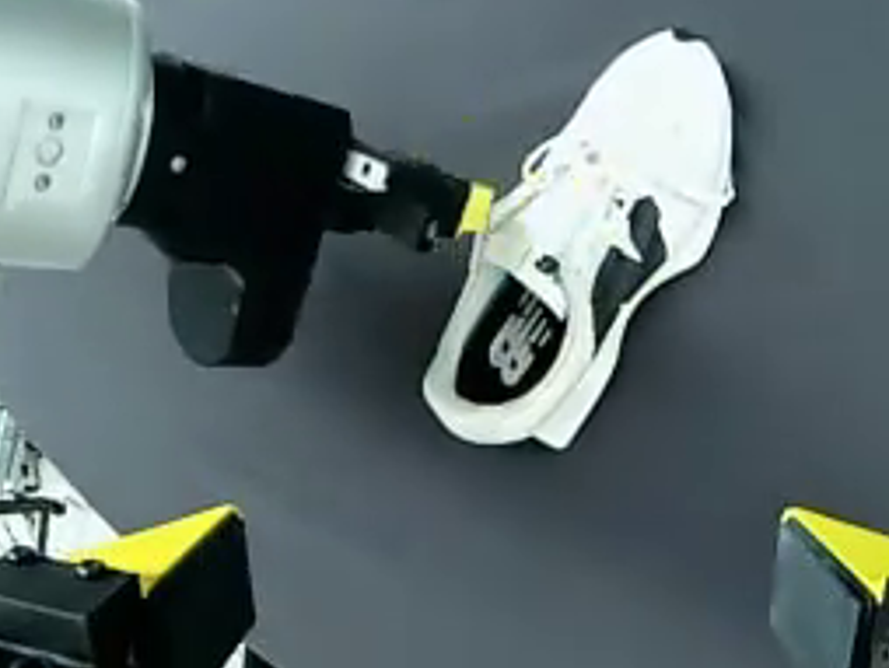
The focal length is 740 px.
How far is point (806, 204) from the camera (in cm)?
45.1
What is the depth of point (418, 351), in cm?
53.5
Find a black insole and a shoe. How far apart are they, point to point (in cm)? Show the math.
Black insole: at (512, 347), depth ≈ 46.0 cm
Shoe: at (614, 215), depth ≈ 41.8 cm
Offset across the image ≈ 10.0 cm
Depth offset = 46.0 − 41.8 = 4.2 cm
Total distance = √(offset across the image² + depth offset²) = √(10.0² + 4.2²) = 10.8 cm
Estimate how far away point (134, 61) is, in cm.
19.1
